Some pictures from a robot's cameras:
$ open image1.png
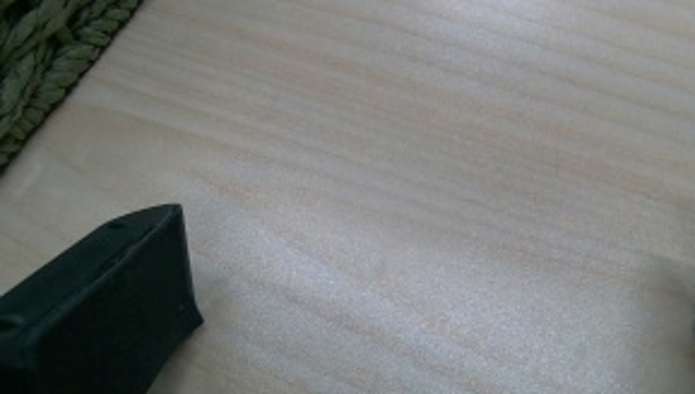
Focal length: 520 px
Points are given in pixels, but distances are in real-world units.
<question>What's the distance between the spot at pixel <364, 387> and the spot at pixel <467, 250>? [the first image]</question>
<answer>around 3.2 centimeters</answer>
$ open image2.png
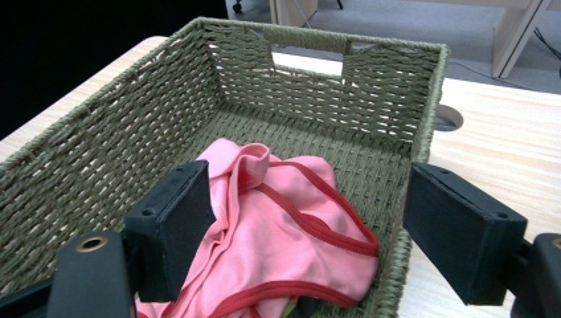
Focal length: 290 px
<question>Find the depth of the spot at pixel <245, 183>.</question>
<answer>around 21.8 centimeters</answer>
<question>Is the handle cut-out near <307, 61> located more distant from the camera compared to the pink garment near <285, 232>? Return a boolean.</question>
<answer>true</answer>
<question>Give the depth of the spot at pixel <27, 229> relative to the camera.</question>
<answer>around 21.3 centimeters</answer>
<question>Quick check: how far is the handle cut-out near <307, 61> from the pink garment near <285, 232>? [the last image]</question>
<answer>around 31.5 centimeters</answer>
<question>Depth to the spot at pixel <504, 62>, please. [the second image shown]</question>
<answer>around 132.4 centimeters</answer>
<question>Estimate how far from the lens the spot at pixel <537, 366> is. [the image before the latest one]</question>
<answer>around 9.2 centimeters</answer>
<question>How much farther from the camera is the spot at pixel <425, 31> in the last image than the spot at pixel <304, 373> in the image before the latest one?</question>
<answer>162.5 centimeters</answer>
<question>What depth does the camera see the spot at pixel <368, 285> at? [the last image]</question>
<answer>around 21.0 centimeters</answer>
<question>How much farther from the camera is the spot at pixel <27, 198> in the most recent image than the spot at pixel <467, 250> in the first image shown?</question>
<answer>10.5 centimeters</answer>
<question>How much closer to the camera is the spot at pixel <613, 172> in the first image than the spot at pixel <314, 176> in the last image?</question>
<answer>15.6 centimeters</answer>
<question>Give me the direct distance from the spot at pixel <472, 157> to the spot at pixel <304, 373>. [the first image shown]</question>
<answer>around 5.5 centimeters</answer>
